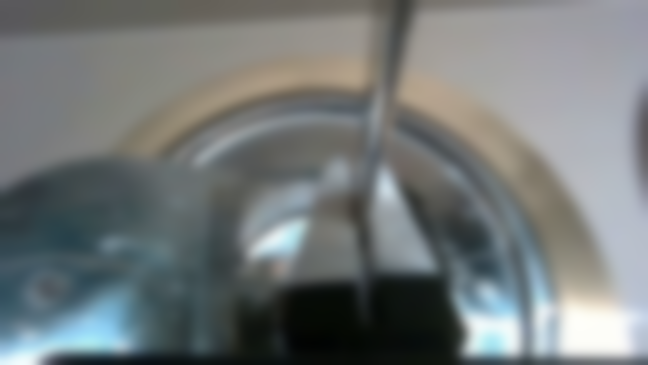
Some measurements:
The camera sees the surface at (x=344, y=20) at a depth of 11 inches.
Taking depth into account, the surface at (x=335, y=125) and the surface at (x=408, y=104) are 2 inches apart.
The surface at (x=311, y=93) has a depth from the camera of 9 inches.
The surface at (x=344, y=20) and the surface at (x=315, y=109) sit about 4 inches from each other.
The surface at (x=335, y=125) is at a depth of 9 inches.
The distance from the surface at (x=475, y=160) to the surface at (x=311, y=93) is 5 inches.
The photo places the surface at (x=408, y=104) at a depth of 9 inches.
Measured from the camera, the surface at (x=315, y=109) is 9 inches away.
